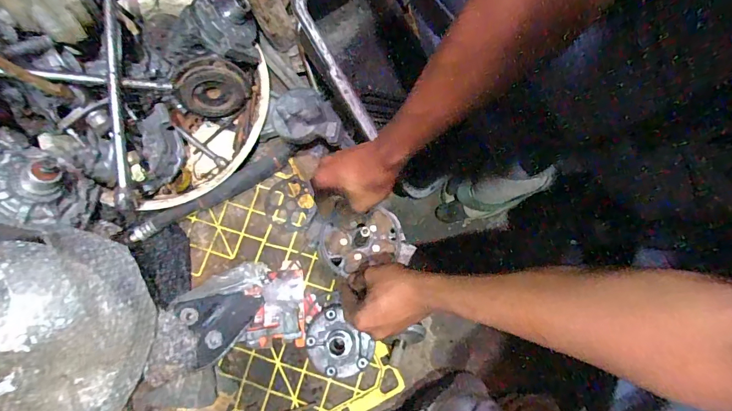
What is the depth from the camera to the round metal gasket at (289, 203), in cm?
65.9
